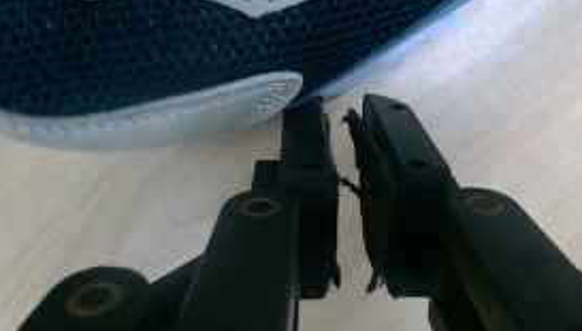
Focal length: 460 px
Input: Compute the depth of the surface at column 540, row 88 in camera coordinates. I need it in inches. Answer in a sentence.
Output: The distance from the camera to the surface at column 540, row 88 is 4.9 in.
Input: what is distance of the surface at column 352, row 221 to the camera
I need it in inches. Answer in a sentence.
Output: From where the picture was taken, the surface at column 352, row 221 is about 5.0 in away.
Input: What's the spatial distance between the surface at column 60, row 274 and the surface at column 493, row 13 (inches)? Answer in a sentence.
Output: The straight-line distance between the surface at column 60, row 274 and the surface at column 493, row 13 is 5.5 in.
